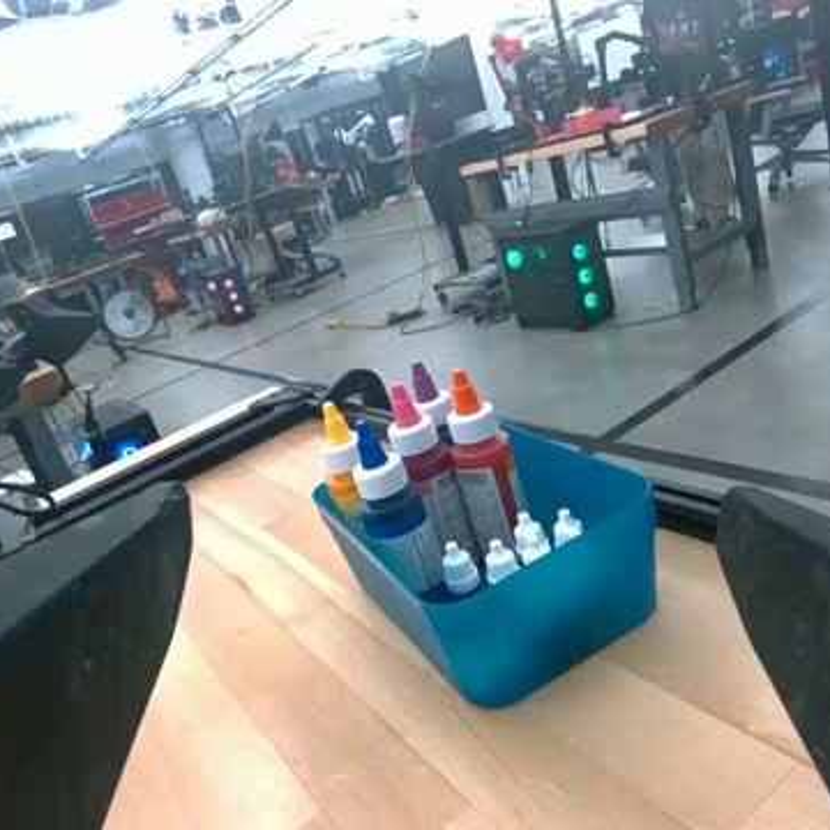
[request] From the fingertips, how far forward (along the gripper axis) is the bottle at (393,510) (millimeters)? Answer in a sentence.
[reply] Moving straight along its axis, the tool tip reaches the level of the bottle at (393,510) after 240mm.
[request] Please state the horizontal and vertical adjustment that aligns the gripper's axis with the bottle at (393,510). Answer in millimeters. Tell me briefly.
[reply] Move the gripper 7mm left and 120mm down.
